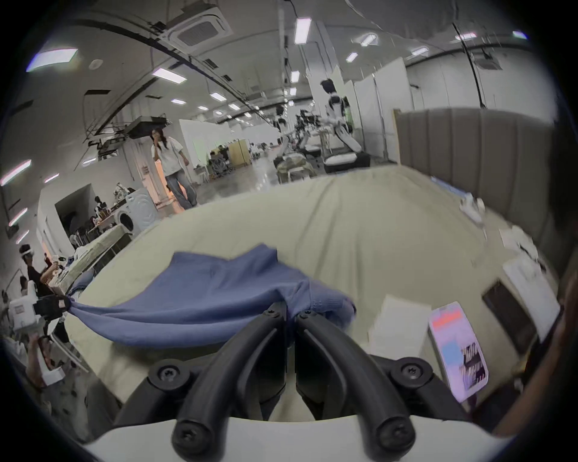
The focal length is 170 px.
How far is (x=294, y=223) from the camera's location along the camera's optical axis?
1.775ft

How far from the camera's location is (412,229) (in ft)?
1.192

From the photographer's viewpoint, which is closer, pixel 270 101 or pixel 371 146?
pixel 371 146

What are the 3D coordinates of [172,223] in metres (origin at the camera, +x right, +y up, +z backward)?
(-0.751, 0.049, -0.945)

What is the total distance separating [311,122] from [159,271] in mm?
2701

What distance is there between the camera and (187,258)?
463 mm

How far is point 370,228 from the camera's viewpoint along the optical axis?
0.418 metres

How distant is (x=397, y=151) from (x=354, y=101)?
3.673 meters

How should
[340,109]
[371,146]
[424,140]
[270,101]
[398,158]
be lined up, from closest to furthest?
1. [424,140]
2. [398,158]
3. [340,109]
4. [371,146]
5. [270,101]

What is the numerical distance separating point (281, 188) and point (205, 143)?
322.07 inches

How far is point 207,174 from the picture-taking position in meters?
6.623

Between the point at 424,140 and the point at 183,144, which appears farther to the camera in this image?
the point at 183,144

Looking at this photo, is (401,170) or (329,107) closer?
(401,170)

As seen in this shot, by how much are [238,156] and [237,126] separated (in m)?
1.527

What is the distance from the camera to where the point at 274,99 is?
21.973ft

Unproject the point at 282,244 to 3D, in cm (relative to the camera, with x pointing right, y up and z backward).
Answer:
(-1.7, -3.6, -44.9)

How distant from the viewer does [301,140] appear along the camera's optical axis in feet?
15.510

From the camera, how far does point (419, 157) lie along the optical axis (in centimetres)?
69.3

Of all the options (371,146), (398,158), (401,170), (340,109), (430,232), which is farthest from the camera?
(371,146)

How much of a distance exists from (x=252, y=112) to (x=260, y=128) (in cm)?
94.1

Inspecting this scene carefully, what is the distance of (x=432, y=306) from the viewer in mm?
190

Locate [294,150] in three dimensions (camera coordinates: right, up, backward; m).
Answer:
(0.138, 2.078, -4.125)

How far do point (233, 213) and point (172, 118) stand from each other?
945.7cm
